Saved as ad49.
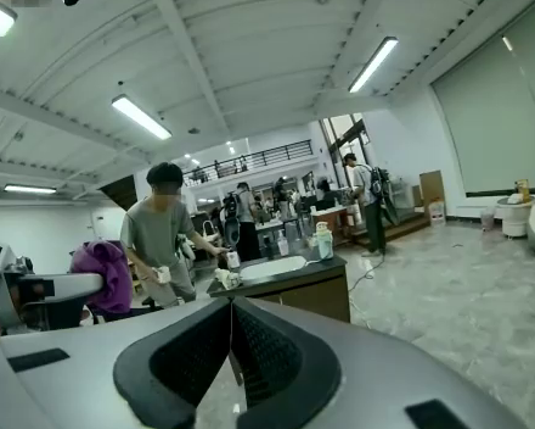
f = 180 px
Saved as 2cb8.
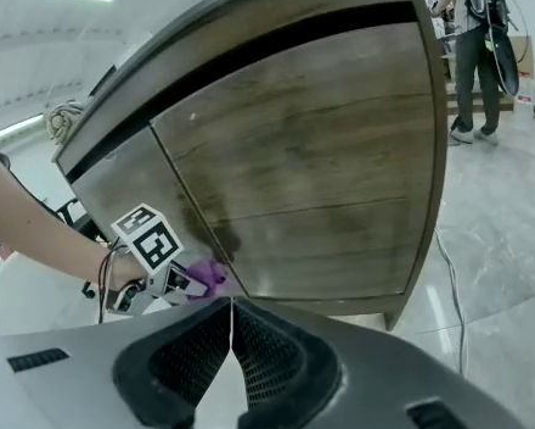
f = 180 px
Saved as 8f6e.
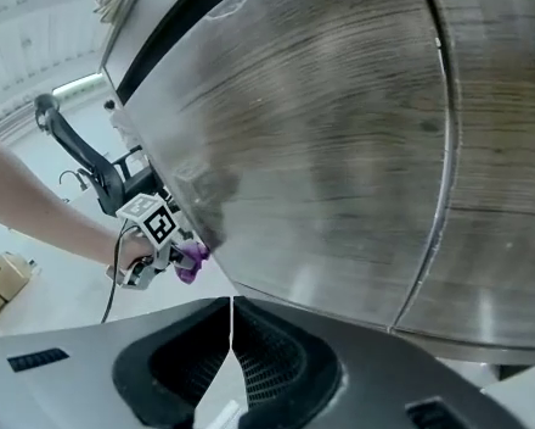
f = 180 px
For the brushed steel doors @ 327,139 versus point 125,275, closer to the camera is the brushed steel doors @ 327,139.
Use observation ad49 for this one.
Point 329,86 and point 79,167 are 5.14 meters apart.
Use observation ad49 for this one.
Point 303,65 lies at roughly 2.18 meters from the camera.
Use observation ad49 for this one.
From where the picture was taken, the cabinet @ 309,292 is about 1.01 meters away.
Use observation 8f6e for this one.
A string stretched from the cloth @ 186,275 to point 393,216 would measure 0.40 meters.
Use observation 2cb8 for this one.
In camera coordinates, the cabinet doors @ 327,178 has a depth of 0.24 meters.
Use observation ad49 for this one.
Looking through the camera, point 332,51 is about 1.98 meters away.
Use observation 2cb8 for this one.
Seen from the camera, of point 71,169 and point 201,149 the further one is point 71,169.
